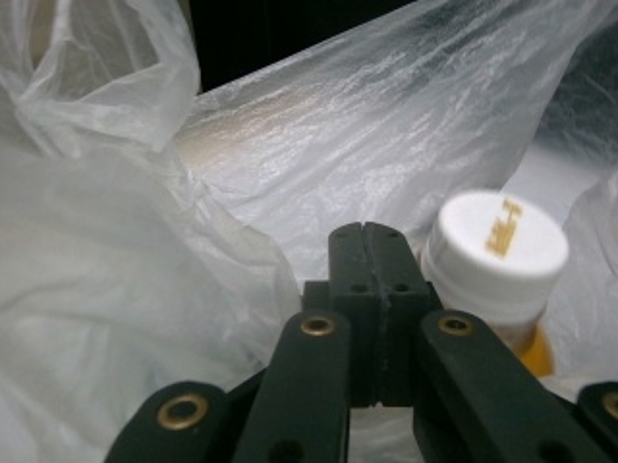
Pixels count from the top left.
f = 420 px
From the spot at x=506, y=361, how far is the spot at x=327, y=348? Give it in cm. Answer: Close to 2.7 centimeters.
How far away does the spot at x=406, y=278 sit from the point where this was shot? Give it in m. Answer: It's roughly 0.087 meters from the lens.
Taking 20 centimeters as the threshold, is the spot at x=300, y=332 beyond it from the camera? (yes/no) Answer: no
